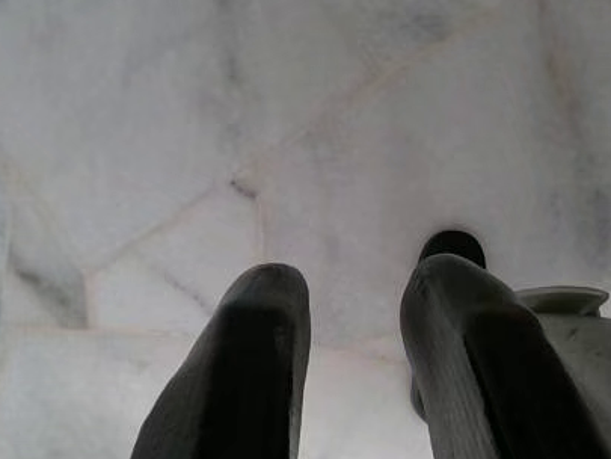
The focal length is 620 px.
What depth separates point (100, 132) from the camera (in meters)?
0.687

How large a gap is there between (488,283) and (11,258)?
70.6 centimetres

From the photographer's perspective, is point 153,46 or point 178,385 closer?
point 178,385

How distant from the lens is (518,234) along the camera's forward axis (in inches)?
25.02

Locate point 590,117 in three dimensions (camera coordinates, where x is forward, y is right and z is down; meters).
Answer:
(0.632, 0.293, -0.115)

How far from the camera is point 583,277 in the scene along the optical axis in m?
0.629

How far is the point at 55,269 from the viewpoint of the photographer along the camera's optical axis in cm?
69.1

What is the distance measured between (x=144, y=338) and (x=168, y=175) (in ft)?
0.591

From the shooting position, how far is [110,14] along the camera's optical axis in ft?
2.253

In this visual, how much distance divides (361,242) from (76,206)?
31.7 cm

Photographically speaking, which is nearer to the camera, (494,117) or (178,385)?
(178,385)

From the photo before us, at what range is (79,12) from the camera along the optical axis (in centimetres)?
69.1

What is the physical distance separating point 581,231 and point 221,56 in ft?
1.381

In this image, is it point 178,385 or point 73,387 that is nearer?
point 178,385

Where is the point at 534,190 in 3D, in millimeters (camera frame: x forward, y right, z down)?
(635, 237, -39)

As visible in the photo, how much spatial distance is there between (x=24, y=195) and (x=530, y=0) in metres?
0.584

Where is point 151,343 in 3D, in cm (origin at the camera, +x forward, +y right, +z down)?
(67.6, -16.8, 12.5)

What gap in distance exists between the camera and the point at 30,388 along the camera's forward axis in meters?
0.694

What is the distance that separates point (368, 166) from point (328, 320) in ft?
0.551

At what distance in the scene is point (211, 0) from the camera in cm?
67.3

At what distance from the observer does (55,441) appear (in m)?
0.690
